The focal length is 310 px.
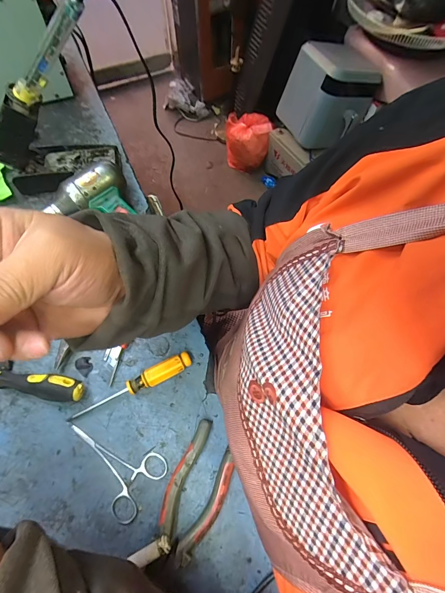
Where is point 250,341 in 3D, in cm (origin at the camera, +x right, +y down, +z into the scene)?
(2.2, 3.5, 24.3)

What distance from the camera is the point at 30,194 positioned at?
0.512 m

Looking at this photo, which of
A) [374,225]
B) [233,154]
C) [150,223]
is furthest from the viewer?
[233,154]

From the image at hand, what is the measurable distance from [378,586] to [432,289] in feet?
0.502

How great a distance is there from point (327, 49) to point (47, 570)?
1.937 m

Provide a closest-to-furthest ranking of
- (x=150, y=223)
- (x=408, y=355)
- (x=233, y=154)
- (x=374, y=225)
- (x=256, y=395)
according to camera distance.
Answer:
(x=408, y=355) < (x=374, y=225) < (x=256, y=395) < (x=150, y=223) < (x=233, y=154)

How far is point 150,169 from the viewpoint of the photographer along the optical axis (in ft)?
5.512

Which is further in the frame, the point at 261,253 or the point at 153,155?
the point at 153,155

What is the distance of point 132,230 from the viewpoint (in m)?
0.238

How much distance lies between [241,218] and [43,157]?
15.32 inches

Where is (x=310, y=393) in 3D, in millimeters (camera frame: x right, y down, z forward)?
(49, 54, 174)

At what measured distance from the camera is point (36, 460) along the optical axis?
345 millimetres

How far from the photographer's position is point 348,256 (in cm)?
20.5

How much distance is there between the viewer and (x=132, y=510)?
0.327m

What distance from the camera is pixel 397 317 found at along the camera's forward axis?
0.546ft

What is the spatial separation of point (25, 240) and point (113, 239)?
0.051 meters

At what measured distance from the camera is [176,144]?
5.703 feet

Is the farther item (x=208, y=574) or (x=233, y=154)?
(x=233, y=154)

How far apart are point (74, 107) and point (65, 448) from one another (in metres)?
0.623

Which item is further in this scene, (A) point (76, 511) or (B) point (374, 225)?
(A) point (76, 511)

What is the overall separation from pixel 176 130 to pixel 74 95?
4.369 feet

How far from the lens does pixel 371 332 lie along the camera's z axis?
175 millimetres

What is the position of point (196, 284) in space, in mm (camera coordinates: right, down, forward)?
(-23, -11, 282)
